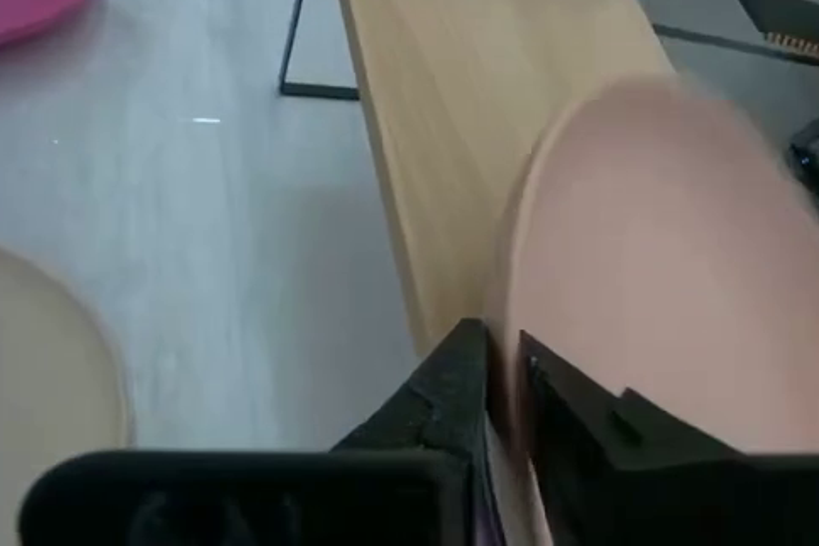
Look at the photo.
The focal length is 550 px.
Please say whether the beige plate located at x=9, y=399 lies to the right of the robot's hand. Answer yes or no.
no
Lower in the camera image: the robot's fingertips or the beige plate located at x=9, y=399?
the beige plate located at x=9, y=399
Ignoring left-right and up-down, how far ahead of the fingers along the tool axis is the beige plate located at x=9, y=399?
4.1 inches
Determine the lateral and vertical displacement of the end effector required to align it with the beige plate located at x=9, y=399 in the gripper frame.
left by 7.9 inches, down by 3.7 inches
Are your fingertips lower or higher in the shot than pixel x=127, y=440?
higher
